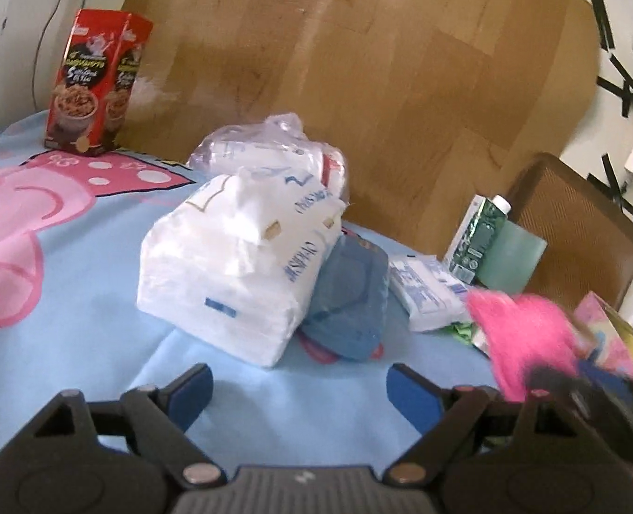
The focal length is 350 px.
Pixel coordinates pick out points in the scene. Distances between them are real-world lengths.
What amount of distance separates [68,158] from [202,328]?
31.9 cm

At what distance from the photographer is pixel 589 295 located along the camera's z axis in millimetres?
412

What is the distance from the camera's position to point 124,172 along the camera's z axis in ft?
1.10

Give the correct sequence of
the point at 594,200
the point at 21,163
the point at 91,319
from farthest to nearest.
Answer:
the point at 594,200 > the point at 21,163 > the point at 91,319

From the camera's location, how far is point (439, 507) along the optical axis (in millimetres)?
46

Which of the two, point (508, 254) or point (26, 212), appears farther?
point (508, 254)

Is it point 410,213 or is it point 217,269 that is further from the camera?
point 410,213

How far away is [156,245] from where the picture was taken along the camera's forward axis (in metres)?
0.16

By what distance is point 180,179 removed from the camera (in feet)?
1.20

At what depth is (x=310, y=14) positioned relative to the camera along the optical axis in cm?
41.5

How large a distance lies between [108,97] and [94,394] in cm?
37.1

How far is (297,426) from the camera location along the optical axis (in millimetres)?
149

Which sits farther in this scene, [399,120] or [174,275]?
[399,120]

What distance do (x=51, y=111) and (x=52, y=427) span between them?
0.44 metres

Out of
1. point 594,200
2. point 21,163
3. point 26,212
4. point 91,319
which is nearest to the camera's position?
point 91,319

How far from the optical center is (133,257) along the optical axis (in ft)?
0.70

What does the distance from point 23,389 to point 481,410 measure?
0.17m

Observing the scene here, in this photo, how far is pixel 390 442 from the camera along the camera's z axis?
158 millimetres

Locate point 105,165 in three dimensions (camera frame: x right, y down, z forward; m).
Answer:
(-0.241, -0.111, 0.338)

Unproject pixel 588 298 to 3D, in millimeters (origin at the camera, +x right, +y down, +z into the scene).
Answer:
(419, 53, 410)

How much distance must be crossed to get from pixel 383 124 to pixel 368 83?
0.07 metres

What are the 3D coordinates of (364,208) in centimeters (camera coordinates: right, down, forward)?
(7.2, -7.4, 51.7)

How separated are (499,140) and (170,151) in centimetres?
50.5
